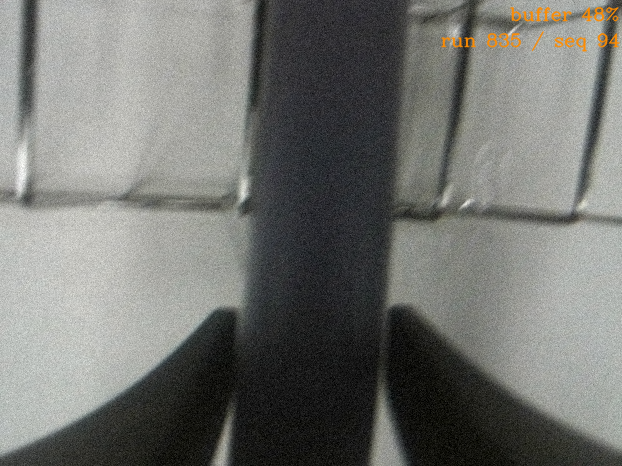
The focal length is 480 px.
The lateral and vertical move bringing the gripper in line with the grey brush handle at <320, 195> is 0.1cm to the right and 4.4cm up.
